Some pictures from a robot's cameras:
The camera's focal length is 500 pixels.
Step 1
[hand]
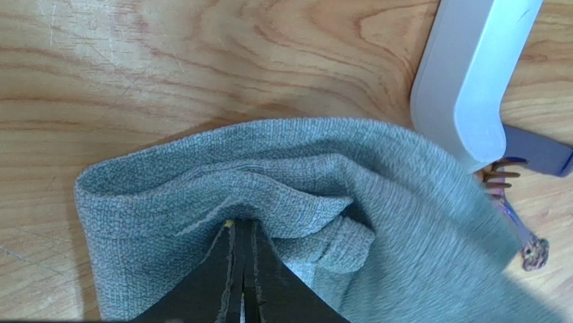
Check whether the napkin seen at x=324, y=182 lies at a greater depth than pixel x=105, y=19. yes
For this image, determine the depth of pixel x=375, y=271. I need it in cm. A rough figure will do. 15 cm
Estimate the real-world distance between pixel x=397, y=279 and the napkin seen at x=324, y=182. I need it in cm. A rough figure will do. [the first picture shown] 3 cm
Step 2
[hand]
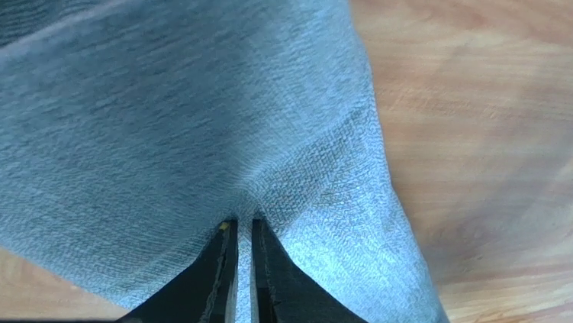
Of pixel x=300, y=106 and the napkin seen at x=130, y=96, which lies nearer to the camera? the napkin seen at x=130, y=96
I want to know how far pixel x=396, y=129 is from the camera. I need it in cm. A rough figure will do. 16 cm
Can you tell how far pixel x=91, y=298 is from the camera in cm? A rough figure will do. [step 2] 15 cm
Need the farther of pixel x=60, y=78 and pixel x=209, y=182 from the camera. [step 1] pixel x=209, y=182
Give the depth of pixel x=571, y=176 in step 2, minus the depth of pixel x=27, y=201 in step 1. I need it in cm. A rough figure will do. 12 cm
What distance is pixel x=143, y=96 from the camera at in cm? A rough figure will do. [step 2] 11 cm
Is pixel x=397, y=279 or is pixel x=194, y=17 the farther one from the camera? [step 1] pixel x=397, y=279
